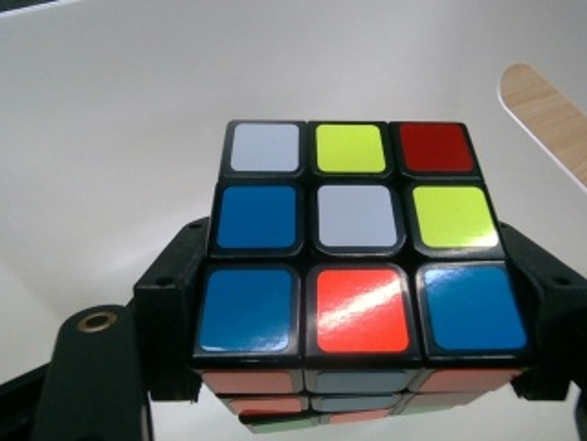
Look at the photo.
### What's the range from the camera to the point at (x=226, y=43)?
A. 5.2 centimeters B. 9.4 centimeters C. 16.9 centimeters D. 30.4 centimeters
C

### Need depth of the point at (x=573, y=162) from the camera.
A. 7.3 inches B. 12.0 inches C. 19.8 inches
B

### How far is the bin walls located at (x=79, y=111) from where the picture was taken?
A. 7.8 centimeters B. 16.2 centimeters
B

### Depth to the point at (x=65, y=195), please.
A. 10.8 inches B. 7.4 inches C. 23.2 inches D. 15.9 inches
B

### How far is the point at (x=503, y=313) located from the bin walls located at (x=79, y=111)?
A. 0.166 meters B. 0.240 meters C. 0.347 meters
A

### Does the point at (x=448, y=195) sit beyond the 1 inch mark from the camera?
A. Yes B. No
A

